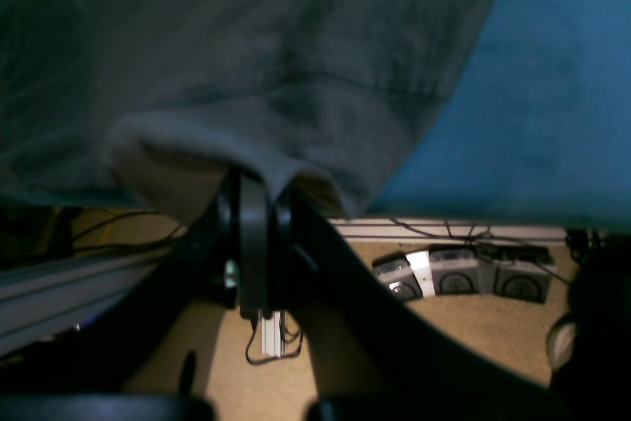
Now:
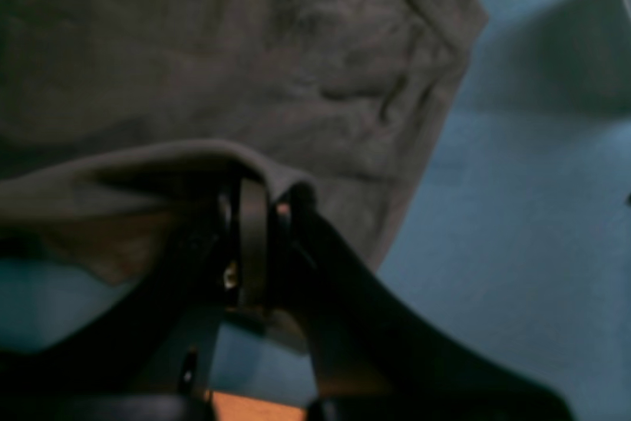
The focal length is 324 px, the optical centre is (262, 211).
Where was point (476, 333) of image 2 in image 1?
[588, 96]
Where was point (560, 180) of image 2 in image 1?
out of view
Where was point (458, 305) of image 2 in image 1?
[562, 66]
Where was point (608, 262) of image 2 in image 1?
out of view
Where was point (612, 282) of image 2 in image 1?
out of view
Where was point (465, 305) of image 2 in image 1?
[573, 64]
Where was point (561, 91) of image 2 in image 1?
out of view
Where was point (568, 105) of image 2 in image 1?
out of view
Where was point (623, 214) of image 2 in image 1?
out of view
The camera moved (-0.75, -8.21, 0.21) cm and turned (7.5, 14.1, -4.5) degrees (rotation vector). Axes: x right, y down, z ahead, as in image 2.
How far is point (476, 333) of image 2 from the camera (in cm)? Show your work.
Match in image 1: (588, 96)
Lens distortion: too large to triangulate
Depth by eye ≈ 16.6 cm
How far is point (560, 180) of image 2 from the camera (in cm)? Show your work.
Match in image 1: out of view, so can't triangulate
Depth by eye ≈ 16.6 cm
